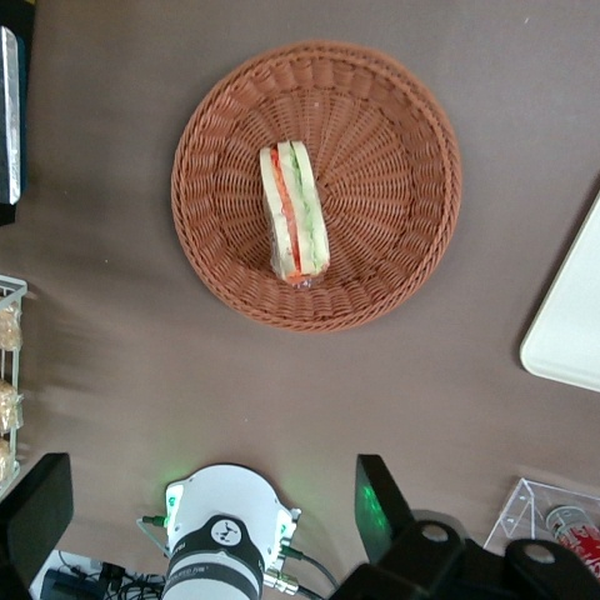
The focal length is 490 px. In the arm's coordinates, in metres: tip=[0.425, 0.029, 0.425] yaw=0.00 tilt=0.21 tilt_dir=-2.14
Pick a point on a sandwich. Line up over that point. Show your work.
Sandwich: pixel (301, 255)
Where the gripper would land: (277, 249)
Offset right in the image ≈ 0.024 m
Offset up in the image ≈ -0.004 m
Image right, in the arm's axes = (cos(yaw), sin(yaw)) = (cos(0.00), sin(0.00)) = (1.000, 0.000)
Image up, in the arm's axes = (-sin(yaw), cos(yaw)) = (0.000, 1.000)
Move = offset right · image right + offset up · image up = 0.024 · (1.000, 0.000) + (-0.004) · (0.000, 1.000) = (0.024, -0.004) m
Target = tip + move = (0.425, 0.029) + (0.024, -0.004) = (0.449, 0.025) m
Distance to move = √(0.024² + (-0.004)²) = 0.024 m
Lined up already (within 0.02 m)? 0.024 ≥ 0.02, so no
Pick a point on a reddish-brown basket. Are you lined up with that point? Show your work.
Reddish-brown basket: pixel (376, 131)
Where the gripper would land: (277, 249)
Offset right in the image ≈ 0.097 m
Offset up in the image ≈ 0.105 m
Image right, in the arm's axes = (cos(yaw), sin(yaw)) = (cos(0.00), sin(0.00)) = (1.000, 0.000)
Image up, in the arm's axes = (-sin(yaw), cos(yaw)) = (0.000, 1.000)
Move = offset right · image right + offset up · image up = 0.097 · (1.000, 0.000) + 0.105 · (0.000, 1.000) = (0.097, 0.105) m
Target = tip + move = (0.425, 0.029) + (0.097, 0.105) = (0.522, 0.134) m
Distance to move = √(0.097² + 0.105²) = 0.143 m
Lined up (within 0.02 m)? 0.143 ≥ 0.02, so no
